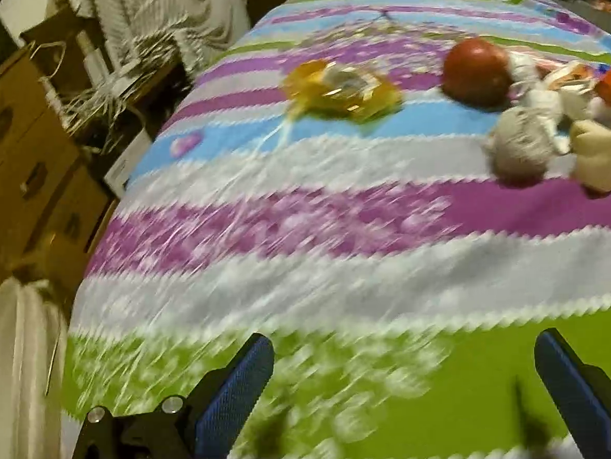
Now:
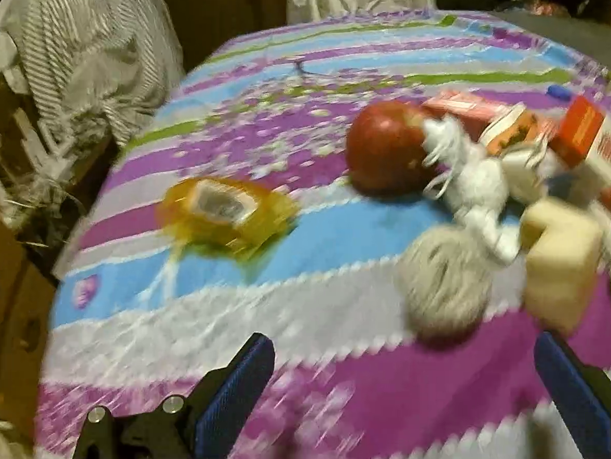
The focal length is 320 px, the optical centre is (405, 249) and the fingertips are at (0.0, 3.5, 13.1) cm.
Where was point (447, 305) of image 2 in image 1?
[525, 146]
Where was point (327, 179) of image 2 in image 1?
[424, 87]
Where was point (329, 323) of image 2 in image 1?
[431, 163]
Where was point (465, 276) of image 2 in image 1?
[538, 135]
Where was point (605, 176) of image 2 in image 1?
out of view
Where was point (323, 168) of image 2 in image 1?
[420, 80]
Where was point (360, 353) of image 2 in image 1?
[456, 181]
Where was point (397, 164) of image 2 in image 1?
[484, 79]
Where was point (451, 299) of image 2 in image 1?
[529, 143]
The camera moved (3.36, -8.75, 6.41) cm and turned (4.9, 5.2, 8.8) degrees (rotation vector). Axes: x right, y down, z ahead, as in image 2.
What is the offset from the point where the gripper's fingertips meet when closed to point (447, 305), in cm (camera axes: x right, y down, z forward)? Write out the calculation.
In image 1: (525, 146)
Lens distortion: too large to triangulate
Depth by eye: about 14.8 cm
Right of the camera = (x - centre x) * depth / focal length = (447 - 405) * 14.8 / 320 = 1.9 cm
Down from the camera = (y - centre y) * depth / focal length = (305 - 249) * 14.8 / 320 = 2.6 cm
Offset = (right, down, depth) - fingertips = (1.9, 2.6, 14.8) - (0.0, 3.5, 13.1) = (1.9, -0.9, 1.7) cm
Is that point where the fingertips would close? no
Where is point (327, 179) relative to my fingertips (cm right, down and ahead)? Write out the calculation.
In image 1: (424, 87)
Lens distortion: too large to triangulate
Depth by eye: about 26.5 cm
Right of the camera: about -6.8 cm
Down from the camera: about -6.1 cm
Offset = (right, down, depth) - fingertips = (-6.8, -6.1, 26.5) - (0.0, 3.5, 13.1) = (-6.8, -9.6, 13.4) cm
Is that point where the fingertips would close? no
